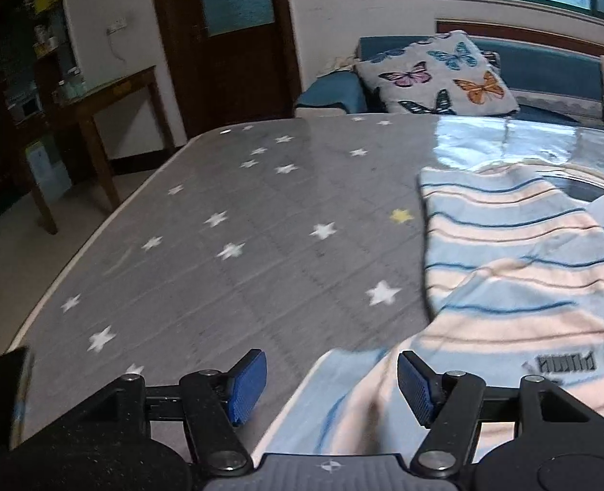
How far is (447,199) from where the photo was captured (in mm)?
341

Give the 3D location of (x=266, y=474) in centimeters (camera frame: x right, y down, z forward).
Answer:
(-0.7, 4.2, 5.6)

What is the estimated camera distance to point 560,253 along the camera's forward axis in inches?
10.09

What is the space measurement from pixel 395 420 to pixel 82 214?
2702mm

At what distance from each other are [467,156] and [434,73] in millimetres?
1197

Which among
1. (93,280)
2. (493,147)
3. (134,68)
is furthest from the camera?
(134,68)

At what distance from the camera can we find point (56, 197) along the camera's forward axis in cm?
276.4

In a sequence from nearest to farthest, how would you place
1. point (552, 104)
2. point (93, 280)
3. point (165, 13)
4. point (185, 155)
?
point (93, 280) < point (185, 155) < point (552, 104) < point (165, 13)

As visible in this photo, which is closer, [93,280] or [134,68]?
[93,280]

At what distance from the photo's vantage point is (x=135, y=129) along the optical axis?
7.895 ft

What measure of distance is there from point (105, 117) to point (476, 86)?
8.286 feet

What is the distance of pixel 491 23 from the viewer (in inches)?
69.94

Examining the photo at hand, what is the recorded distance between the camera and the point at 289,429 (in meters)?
0.176

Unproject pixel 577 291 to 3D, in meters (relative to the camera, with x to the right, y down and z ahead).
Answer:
(0.216, 0.033, 0.219)

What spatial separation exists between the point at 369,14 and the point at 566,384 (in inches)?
80.65

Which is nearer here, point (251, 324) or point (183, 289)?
point (251, 324)

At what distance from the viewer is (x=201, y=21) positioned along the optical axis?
2.077 meters

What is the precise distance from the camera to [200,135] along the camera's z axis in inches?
26.56

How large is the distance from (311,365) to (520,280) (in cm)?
17.3

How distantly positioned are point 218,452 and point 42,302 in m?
0.396

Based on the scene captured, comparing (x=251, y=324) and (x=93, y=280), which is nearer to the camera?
(x=251, y=324)

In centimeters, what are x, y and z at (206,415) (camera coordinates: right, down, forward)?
(-2.4, 4.0, 7.7)

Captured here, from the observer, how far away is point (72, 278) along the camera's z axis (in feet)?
1.173
